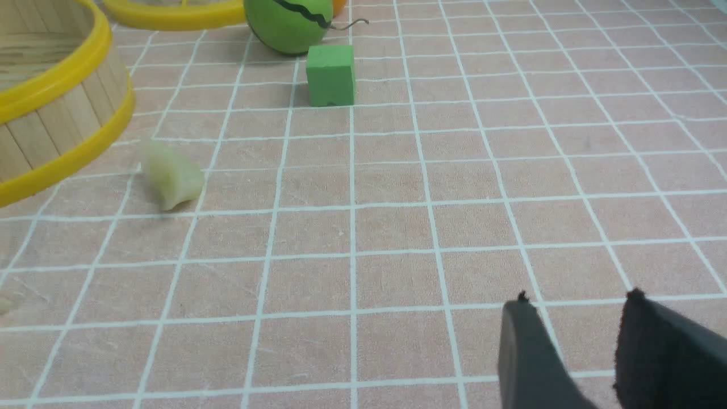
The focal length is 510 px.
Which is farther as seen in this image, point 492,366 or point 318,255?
point 318,255

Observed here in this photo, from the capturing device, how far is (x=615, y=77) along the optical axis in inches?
17.50

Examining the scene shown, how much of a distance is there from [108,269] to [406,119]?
0.767ft

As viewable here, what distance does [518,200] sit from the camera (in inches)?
13.15

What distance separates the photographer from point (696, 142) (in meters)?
0.375

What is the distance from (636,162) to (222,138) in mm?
299

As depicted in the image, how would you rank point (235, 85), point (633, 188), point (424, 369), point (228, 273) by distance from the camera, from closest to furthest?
point (424, 369) < point (228, 273) < point (633, 188) < point (235, 85)

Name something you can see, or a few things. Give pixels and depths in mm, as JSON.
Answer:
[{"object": "steamer", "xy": [63, 113], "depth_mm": 340}]

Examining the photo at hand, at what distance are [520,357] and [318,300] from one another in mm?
198

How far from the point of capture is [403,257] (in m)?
0.300

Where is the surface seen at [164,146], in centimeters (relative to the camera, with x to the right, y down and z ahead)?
(-14.3, -4.6, 35.4)

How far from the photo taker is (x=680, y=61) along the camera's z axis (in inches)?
18.19

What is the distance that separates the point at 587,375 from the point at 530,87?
0.268m

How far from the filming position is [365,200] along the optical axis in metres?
0.336

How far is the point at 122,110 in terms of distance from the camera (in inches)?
15.56

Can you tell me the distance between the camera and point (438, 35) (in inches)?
20.11

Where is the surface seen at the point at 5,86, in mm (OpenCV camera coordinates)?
(-273, -95, 382)

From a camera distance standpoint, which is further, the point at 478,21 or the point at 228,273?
the point at 478,21
